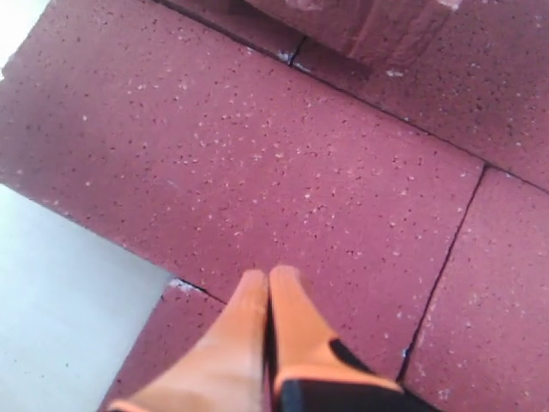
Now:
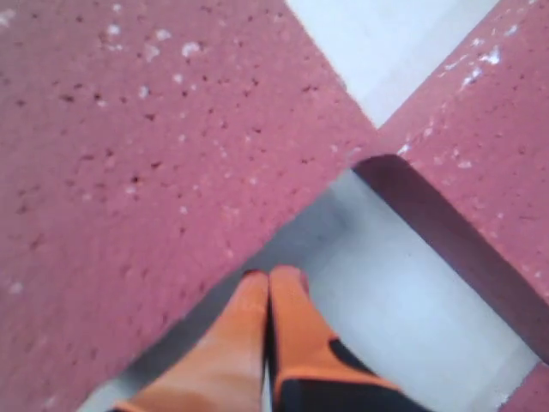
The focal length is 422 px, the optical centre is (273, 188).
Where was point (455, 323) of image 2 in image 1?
[110, 262]
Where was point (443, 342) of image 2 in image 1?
[102, 279]
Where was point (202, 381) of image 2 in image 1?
on the gripper
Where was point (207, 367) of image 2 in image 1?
on the gripper
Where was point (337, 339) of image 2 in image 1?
on the gripper
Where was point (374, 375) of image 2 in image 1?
on the gripper
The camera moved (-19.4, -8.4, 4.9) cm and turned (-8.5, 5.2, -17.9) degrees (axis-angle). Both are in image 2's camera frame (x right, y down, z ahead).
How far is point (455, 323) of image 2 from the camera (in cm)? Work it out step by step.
Match in image 1: (110, 262)
Lens distortion: small
Without the rotation = (110, 262) rotated by (8.5, -5.2, 17.9) degrees = (60, 140)
Disparity in x = 60 − 455 = -395 px
Pixels from centre = 60 − 273 = -213 px
Depth = (focal length × move right − pixels from centre × move ahead) ÷ disparity = (422 × (-19.4) − (-213) × 4.9) ÷ (-395) = (-8186.8 − (-1043.7)) ÷ (-395) = -7143.1 ÷ (-395) = 18.1 cm
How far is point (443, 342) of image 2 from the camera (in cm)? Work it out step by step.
Match in image 1: (102, 279)
Lens distortion: small
Without the rotation = (102, 279) rotated by (8.5, -5.2, 17.9) degrees = (47, 154)
Disparity in x = 47 − 443 = -396 px
Pixels from centre = 47 − 273 = -226 px
Depth = (focal length × move right − pixels from centre × move ahead) ÷ disparity = (422 × (-19.4) − (-226) × 4.9) ÷ (-396) = (-8186.8 − (-1107.4)) ÷ (-396) = -7079.4 ÷ (-396) = 17.9 cm
